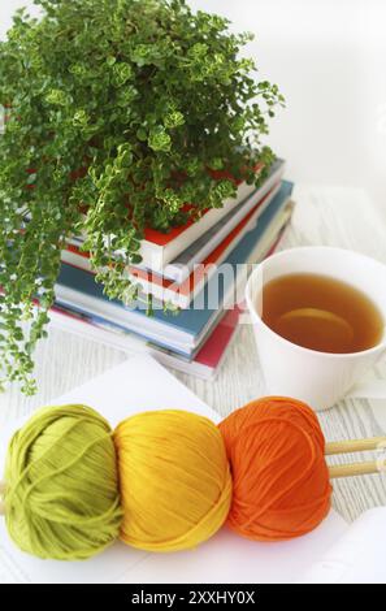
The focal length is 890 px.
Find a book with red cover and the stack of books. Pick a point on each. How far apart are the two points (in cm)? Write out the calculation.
Book with red cover: at (198, 230), depth ≈ 64.8 cm
Stack of books: at (182, 282), depth ≈ 63.0 cm
Offset across the image ≈ 4.0 cm
Depth offset = 64.8 − 63.0 = 1.8 cm
Straight-line distance = √(offset across the image² + depth offset²) = √(4.0² + 1.8²) = 4.4 cm
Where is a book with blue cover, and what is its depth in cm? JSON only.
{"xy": [163, 321], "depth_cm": 65.5}
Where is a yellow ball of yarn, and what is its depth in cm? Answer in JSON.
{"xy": [172, 480], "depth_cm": 53.2}
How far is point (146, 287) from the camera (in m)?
0.640
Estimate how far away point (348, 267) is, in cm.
66.2
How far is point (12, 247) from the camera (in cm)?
60.7
